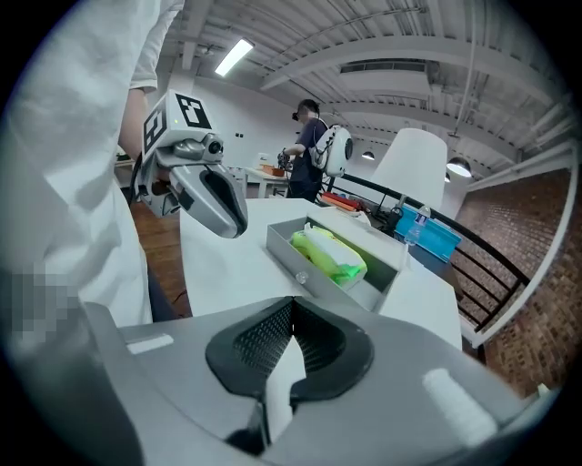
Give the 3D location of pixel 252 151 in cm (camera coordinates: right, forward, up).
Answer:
(-119.5, 369.0, 237.2)

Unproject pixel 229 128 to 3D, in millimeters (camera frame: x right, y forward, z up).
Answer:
(-1744, 3111, 2841)

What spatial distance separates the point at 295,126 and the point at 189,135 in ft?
17.066

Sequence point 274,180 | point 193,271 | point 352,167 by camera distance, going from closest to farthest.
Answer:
1. point 193,271
2. point 274,180
3. point 352,167

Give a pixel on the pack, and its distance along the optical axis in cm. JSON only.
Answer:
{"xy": [330, 256], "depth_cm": 19.8}

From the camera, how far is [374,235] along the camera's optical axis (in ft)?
1.049

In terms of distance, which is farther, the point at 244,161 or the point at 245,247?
the point at 244,161

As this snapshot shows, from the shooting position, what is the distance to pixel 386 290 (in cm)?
20.4

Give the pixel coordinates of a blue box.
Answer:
(428, 231)

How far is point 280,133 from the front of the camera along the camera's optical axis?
387.1cm

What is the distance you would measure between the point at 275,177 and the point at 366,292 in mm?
1387

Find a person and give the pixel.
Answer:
[309, 137]

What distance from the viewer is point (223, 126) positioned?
300.1 cm

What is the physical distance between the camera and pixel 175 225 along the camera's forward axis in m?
1.509

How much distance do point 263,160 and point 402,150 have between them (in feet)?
5.499

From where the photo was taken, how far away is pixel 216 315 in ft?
0.210

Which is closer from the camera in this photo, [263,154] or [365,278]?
[365,278]

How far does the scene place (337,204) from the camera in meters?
0.711

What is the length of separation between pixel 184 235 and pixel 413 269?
64.9 centimetres

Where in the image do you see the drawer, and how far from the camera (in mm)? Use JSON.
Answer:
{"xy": [306, 264], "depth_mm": 212}

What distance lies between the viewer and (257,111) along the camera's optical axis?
10.695 feet
